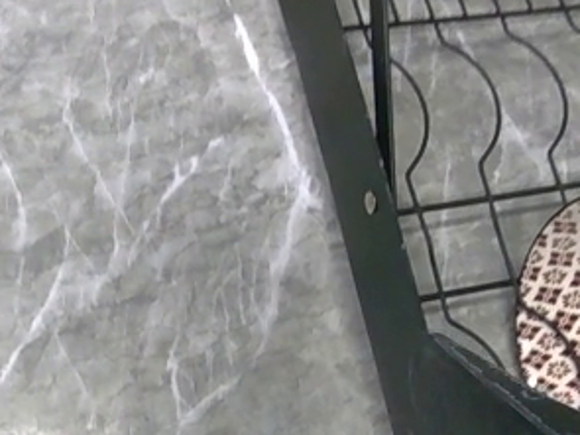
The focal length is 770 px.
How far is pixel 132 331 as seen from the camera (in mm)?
305

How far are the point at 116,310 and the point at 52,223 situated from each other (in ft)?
0.150

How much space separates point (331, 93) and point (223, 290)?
9.1 cm

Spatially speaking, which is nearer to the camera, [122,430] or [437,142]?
[122,430]

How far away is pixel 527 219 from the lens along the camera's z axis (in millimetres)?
365

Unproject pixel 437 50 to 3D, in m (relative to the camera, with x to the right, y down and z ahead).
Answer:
(0.071, -0.081, 0.387)

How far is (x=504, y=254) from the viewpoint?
1.127ft

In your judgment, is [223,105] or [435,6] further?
[435,6]

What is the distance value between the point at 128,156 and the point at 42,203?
0.140ft

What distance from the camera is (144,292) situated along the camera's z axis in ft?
1.024

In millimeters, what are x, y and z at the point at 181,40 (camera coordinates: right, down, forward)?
(-51, -82, 359)

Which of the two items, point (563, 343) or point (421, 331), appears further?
point (563, 343)

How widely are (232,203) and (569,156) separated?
0.167 metres

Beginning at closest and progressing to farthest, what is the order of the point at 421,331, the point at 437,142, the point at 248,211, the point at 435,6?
the point at 421,331 → the point at 248,211 → the point at 437,142 → the point at 435,6

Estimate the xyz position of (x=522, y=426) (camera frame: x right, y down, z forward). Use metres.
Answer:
(0.029, 0.026, 0.097)

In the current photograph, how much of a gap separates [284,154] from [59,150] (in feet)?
0.324

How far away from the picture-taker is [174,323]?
310mm

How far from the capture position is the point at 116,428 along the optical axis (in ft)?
0.953

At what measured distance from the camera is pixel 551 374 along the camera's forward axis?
32.6cm

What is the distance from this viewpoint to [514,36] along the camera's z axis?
38.4 centimetres

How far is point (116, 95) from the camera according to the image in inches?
13.42

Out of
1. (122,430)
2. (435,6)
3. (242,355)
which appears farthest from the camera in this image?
(435,6)

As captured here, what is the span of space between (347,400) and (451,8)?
0.670 feet
